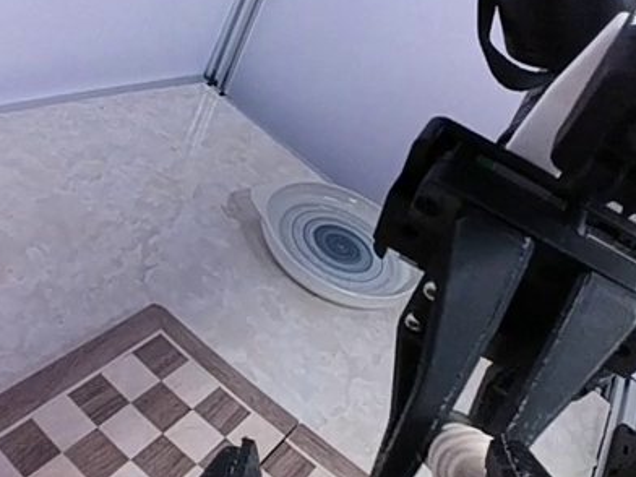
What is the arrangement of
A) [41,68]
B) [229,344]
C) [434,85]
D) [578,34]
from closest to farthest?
[578,34] → [229,344] → [41,68] → [434,85]

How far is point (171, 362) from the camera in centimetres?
39.9

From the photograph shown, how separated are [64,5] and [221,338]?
408 millimetres

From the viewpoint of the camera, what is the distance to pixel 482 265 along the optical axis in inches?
5.58

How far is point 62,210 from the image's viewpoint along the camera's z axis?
49.9 centimetres

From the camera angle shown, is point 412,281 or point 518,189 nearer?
point 518,189

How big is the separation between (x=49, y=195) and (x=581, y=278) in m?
0.487

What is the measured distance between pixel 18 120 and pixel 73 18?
0.135 metres

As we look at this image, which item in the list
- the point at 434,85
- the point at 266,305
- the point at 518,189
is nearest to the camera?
the point at 518,189

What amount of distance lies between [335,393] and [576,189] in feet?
1.193

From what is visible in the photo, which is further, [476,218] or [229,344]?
[229,344]

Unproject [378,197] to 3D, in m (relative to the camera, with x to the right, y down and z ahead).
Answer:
(0.085, -0.058, 0.799)

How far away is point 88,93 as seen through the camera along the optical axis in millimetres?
676

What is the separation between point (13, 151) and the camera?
0.523 meters

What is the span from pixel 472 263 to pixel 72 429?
0.289 metres

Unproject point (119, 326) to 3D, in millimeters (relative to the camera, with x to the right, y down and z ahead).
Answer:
(-146, 66, 403)

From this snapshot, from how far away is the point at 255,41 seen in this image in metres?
0.841

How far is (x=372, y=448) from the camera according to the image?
44.4cm

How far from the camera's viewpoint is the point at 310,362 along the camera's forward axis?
49.1 centimetres

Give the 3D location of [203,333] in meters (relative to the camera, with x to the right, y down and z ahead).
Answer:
(-0.095, 0.079, 0.466)

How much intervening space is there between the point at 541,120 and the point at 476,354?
0.224 feet

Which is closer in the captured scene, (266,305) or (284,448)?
(284,448)

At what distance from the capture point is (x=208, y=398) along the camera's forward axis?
389 millimetres
